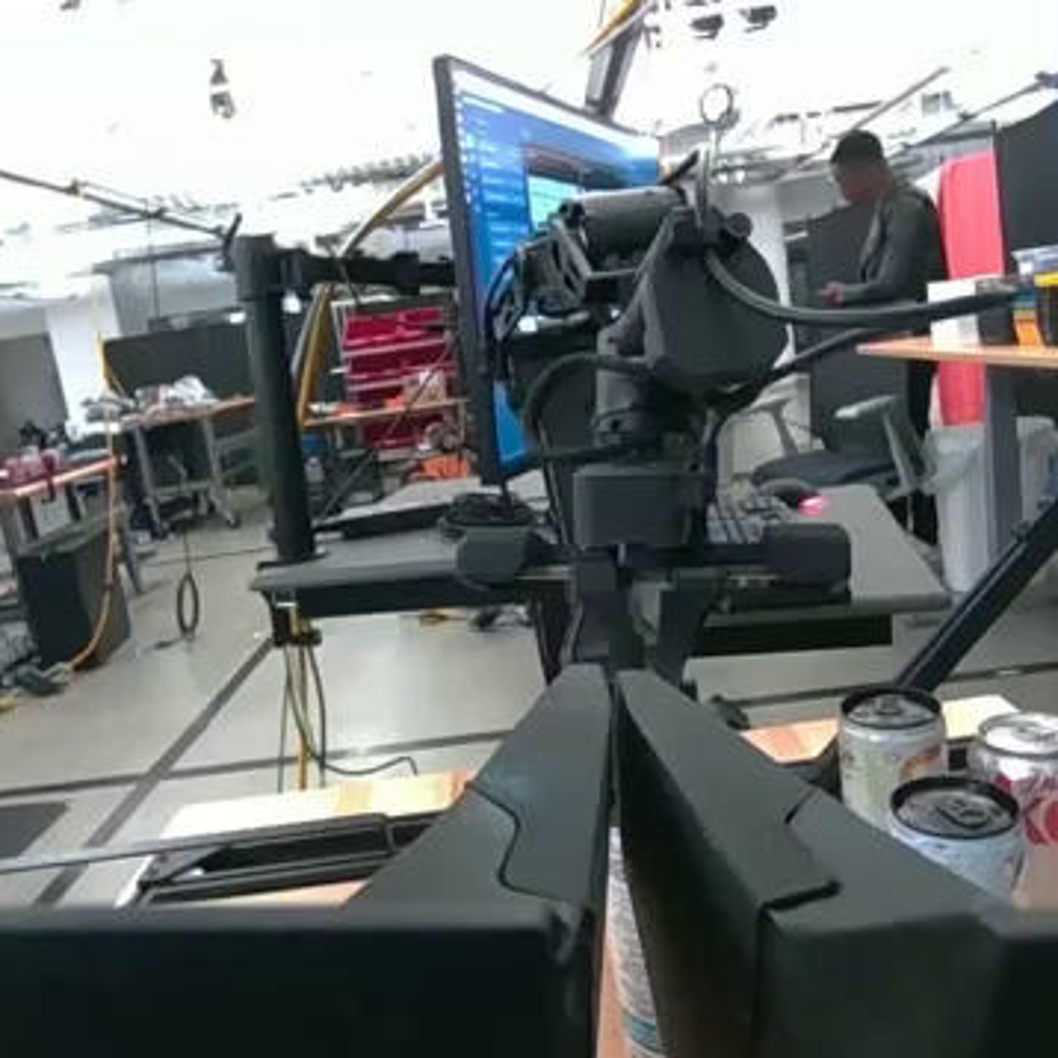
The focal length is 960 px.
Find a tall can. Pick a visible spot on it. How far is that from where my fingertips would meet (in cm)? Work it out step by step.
Where the fingertips would meet: at (611, 708), depth ≈ 11.0 cm
Tall can: at (891, 737), depth ≈ 51.2 cm
Forward = object depth - fingertip depth = 51.2 - 11.0 = 40.2 cm
Right of the fingertips ≈ 18.8 cm
Down from the fingertips ≈ 8.6 cm
Straight-line distance = √(forward² + right² + down²) = √(40.2² + 18.8² + 8.6²) = 45.2 cm
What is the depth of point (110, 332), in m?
5.396
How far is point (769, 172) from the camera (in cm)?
495.3
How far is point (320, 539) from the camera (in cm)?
129.7
